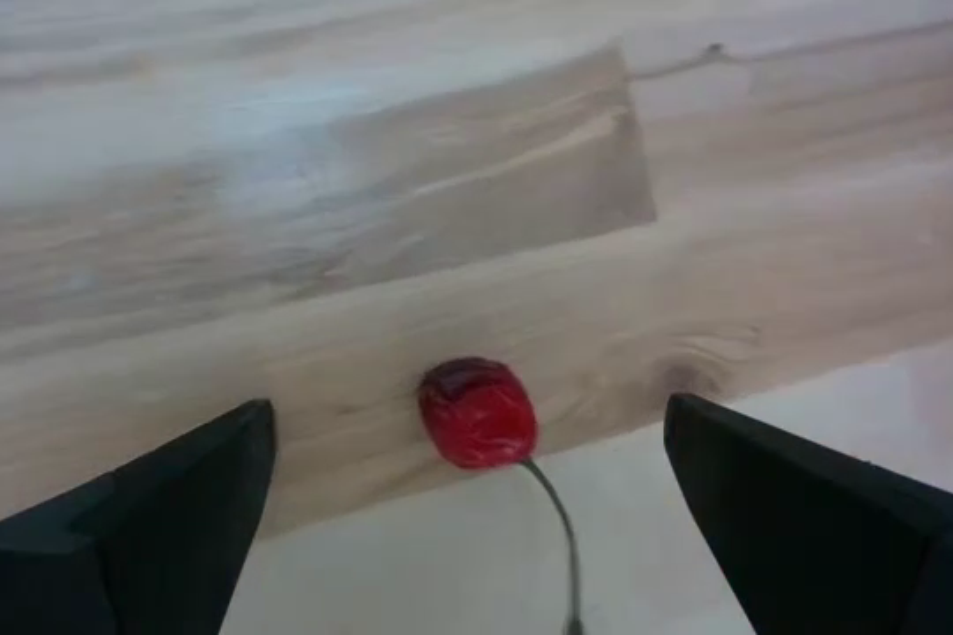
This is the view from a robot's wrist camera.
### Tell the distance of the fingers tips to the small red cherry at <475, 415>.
I'd put it at 6 millimetres.

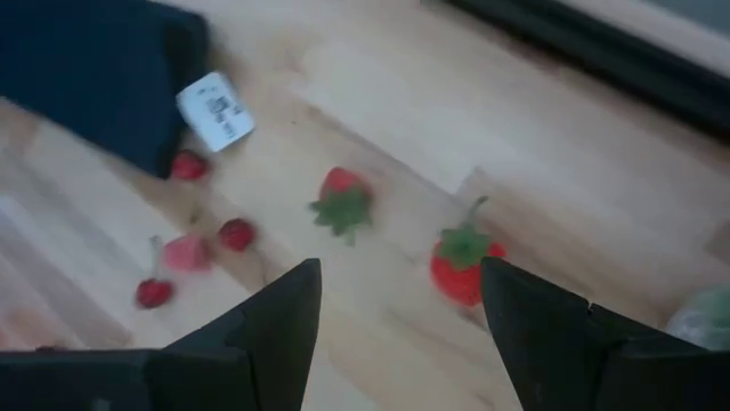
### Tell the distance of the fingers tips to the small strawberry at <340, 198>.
I'd put it at 103 millimetres.

